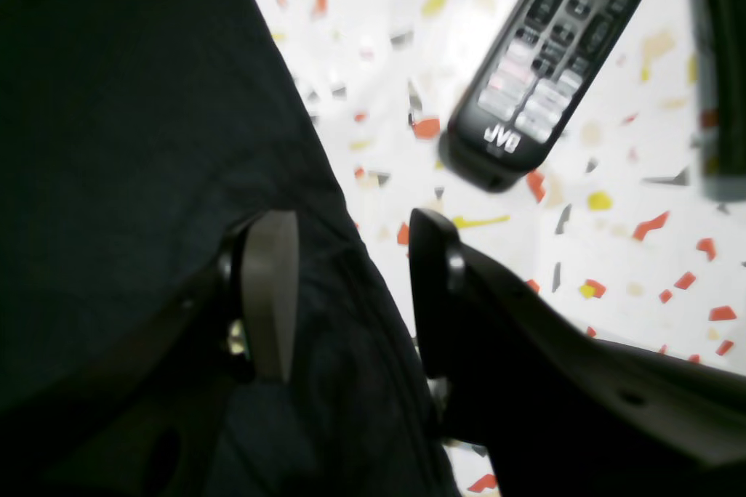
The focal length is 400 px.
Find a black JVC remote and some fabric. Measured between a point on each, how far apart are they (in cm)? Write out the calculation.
Black JVC remote: at (561, 31), depth ≈ 17.4 cm
Fabric: at (115, 131), depth ≈ 20.1 cm
Difference in the image plane ≈ 21.5 cm
Depth difference = 20.1 − 17.4 = 2.7 cm
Distance = √(difference in the image plane² + depth difference²) = √(21.5² + 2.7²) = 21.7 cm
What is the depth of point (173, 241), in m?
0.189
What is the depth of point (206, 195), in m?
0.184
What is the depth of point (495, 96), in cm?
17.7
